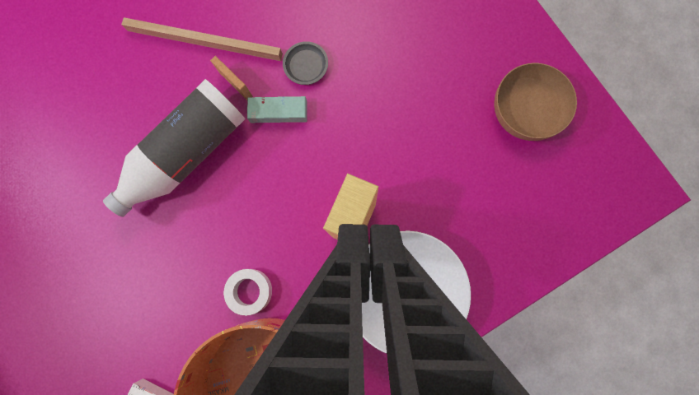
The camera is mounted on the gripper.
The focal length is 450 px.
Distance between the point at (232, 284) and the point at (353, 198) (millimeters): 207
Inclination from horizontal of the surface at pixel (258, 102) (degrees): 0
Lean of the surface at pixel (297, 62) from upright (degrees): 90
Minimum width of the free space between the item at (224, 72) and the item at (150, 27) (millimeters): 26
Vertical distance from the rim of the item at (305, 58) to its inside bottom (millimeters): 7
